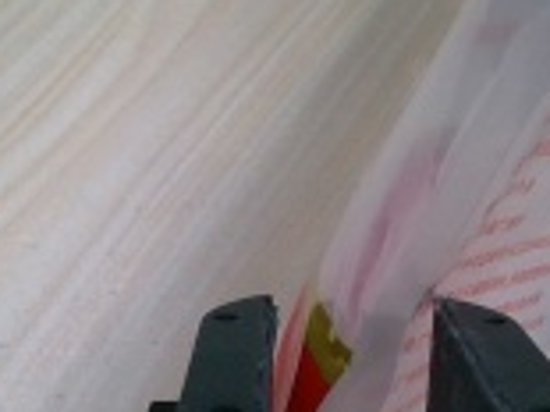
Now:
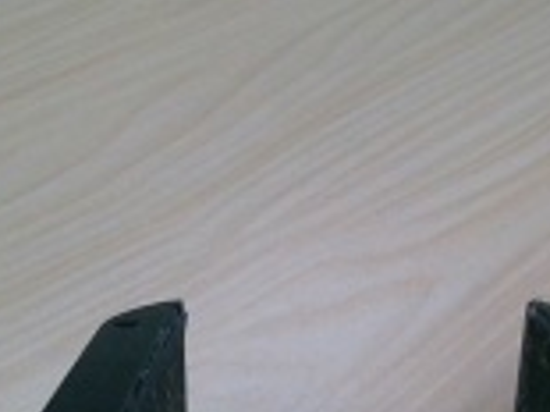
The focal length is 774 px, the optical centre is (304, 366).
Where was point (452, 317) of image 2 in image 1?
out of view
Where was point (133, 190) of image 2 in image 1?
out of view
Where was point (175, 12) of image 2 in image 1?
out of view
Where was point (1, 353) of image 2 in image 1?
out of view
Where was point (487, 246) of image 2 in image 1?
[9, 282]
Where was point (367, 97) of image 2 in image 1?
out of view
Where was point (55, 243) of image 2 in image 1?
out of view
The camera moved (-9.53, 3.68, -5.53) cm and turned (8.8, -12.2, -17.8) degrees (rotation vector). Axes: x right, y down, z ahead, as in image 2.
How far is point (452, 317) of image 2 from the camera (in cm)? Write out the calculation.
Same point in image 1: out of view, so can't triangulate
Depth by eye ≈ 26.1 cm
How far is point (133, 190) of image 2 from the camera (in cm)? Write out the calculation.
Same point in image 1: out of view, so can't triangulate
Depth by eye ≈ 28.0 cm
